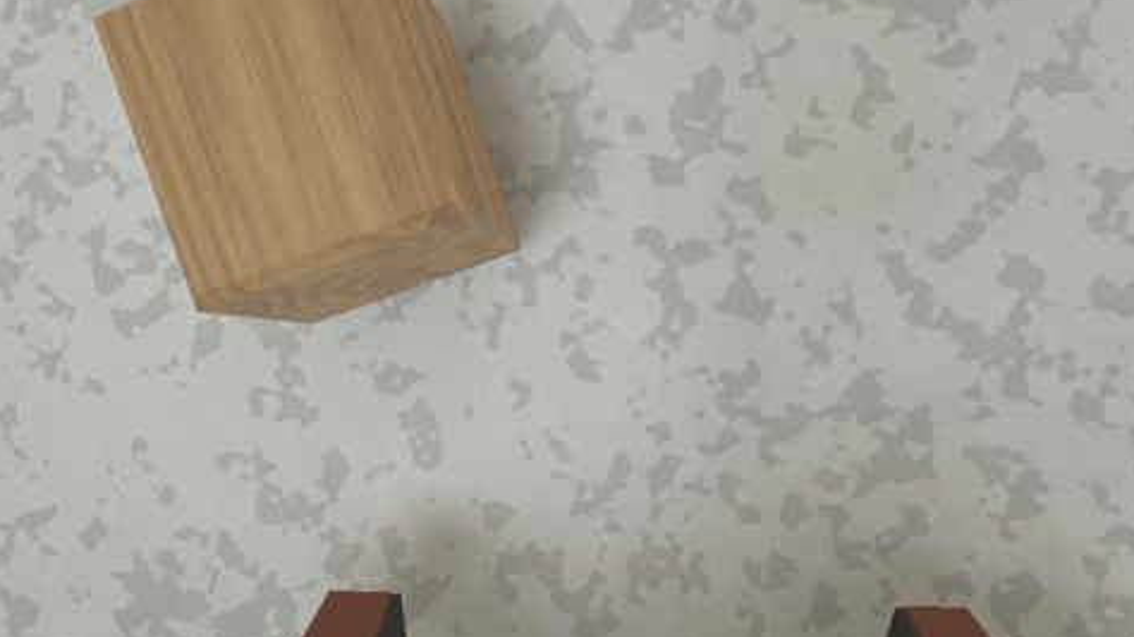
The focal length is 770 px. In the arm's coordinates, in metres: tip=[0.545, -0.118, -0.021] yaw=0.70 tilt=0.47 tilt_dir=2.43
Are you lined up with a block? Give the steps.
Block: pixel (307, 135)
Going straight down, the gripper lands at: (642, 592)
Gap right in the image: about -0.039 m
Gap up in the image: about 0.061 m
Image right, in the arm's axes = (cos(yaw), sin(yaw)) = (cos(0.70), sin(0.70)) = (0.765, 0.644)
Image up, in the arm's axes = (-sin(yaw), cos(yaw)) = (-0.644, 0.765)
Move = gap right * image right + gap up * image up = -0.039 * (0.765, 0.644) + 0.061 * (-0.644, 0.765) = (-0.069, 0.022) m
New position = tip + move = (0.545, -0.118) + (-0.069, 0.022) = (0.476, -0.096) m
Distance to move = sqrt((-0.069)^2 + 0.022^2) = 0.072 m
Lined up (within 0.02 m)? 0.072 >= 0.02, so no
